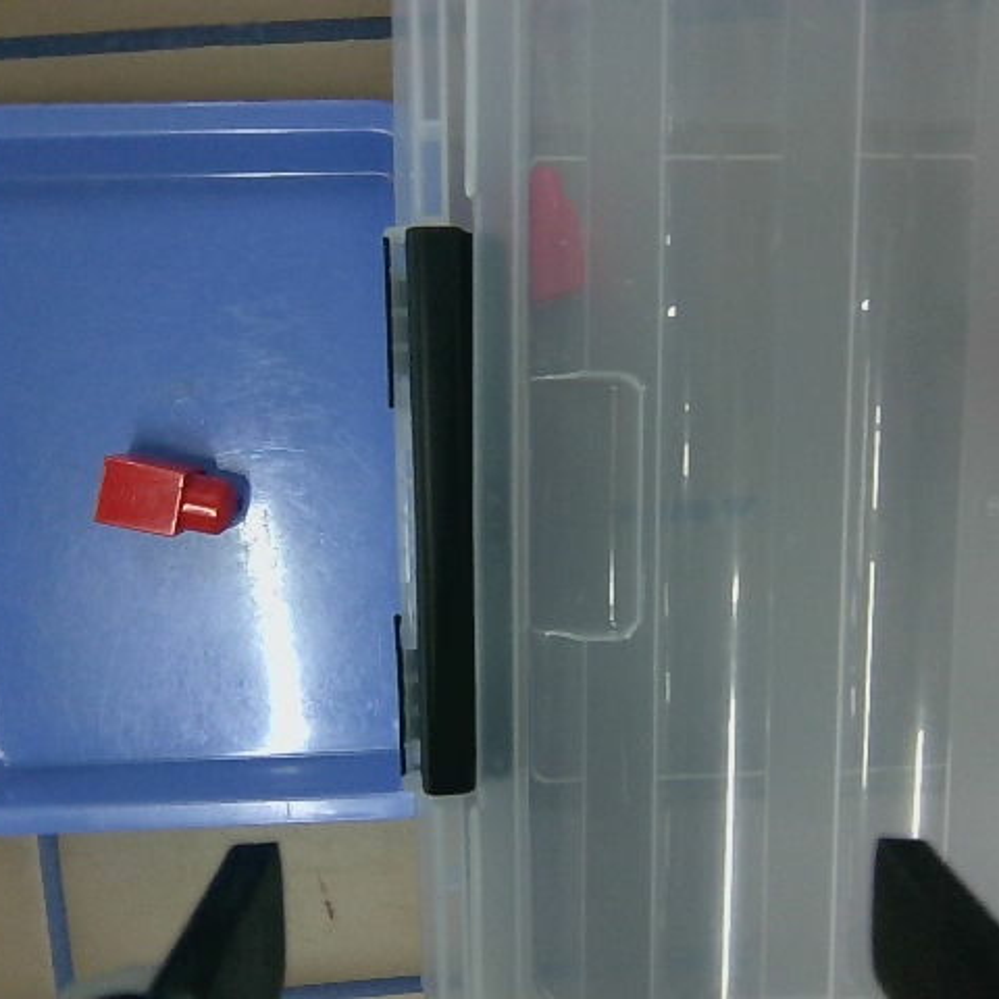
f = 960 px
Operator: Say whether the arm needs to shift left or right to align with the blue tray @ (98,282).
Robot: left
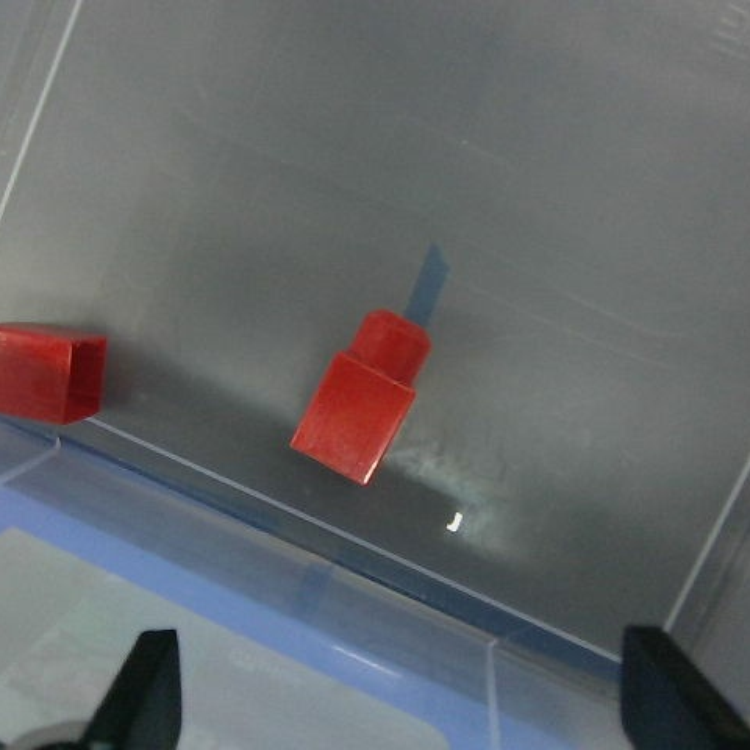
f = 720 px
Operator: Say whether the arm needs to shift left or right to align with the red block @ (28,371).
Robot: left
